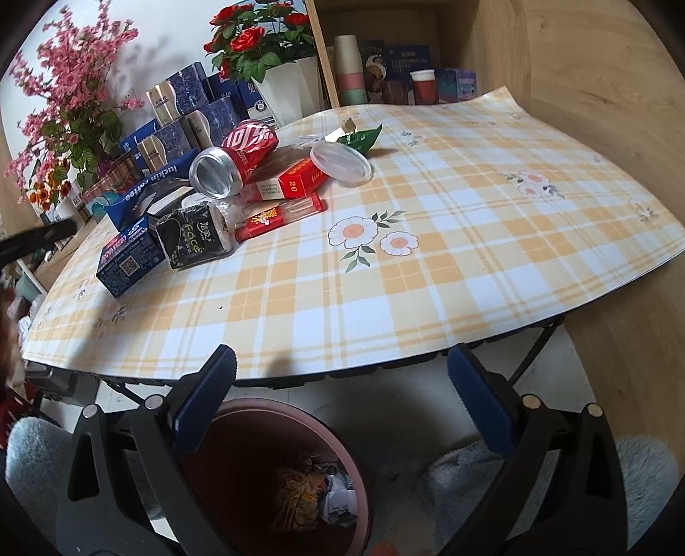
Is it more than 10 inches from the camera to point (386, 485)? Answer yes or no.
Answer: yes
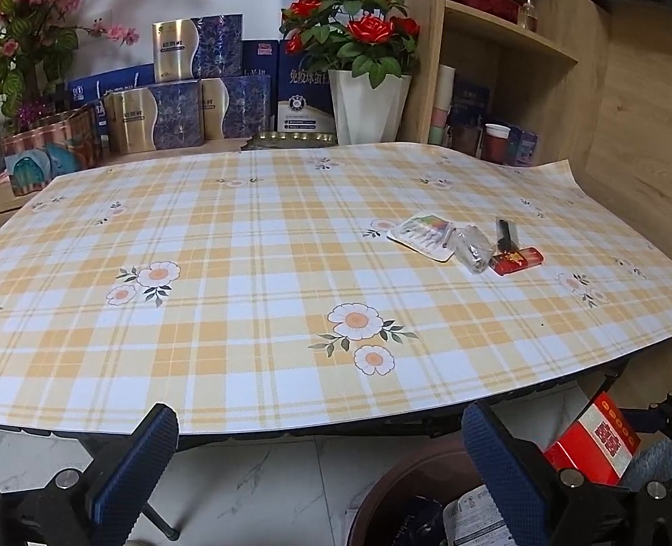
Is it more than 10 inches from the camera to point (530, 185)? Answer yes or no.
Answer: yes
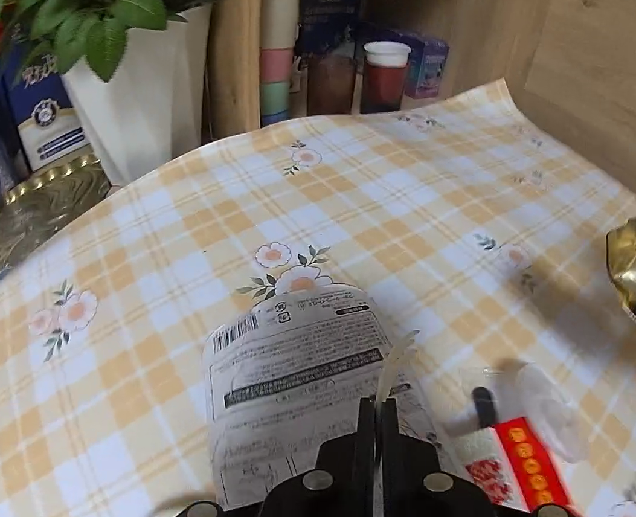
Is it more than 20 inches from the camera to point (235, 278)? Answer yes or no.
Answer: no
